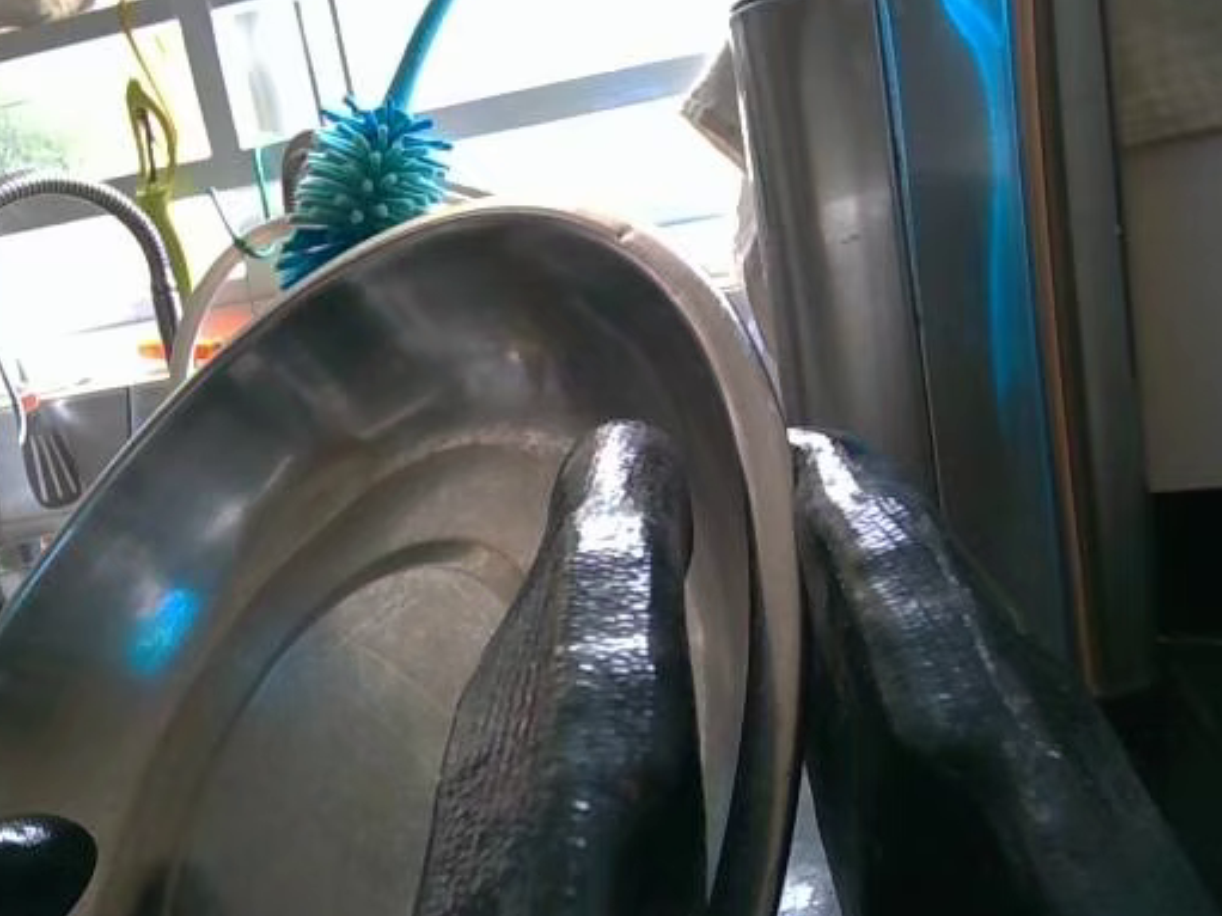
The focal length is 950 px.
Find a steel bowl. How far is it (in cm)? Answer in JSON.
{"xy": [218, 680], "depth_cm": 20.6}
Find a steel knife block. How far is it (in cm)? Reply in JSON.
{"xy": [926, 82], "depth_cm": 26.8}
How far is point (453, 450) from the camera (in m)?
0.19
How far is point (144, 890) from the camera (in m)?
0.18
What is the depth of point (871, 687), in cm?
6.4
